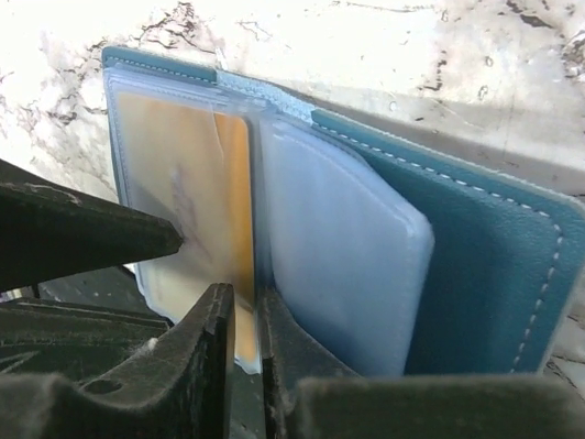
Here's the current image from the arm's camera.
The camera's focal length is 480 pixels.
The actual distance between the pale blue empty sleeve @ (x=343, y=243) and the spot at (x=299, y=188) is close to 1.7 cm.
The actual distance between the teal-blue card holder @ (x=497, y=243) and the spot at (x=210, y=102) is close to 7.8 cm.
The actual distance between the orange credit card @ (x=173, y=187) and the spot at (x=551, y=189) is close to 10.4 cm.
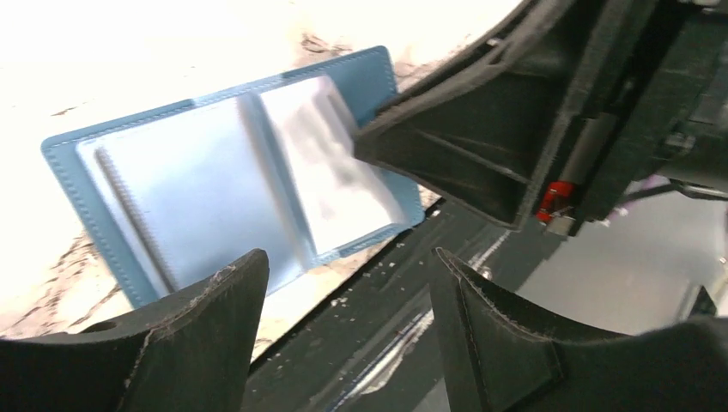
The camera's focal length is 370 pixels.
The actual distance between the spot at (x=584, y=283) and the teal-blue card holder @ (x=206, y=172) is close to 38.4 cm.
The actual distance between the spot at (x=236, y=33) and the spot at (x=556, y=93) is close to 13.8 cm.
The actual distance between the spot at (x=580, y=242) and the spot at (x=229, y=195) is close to 34.0 cm.
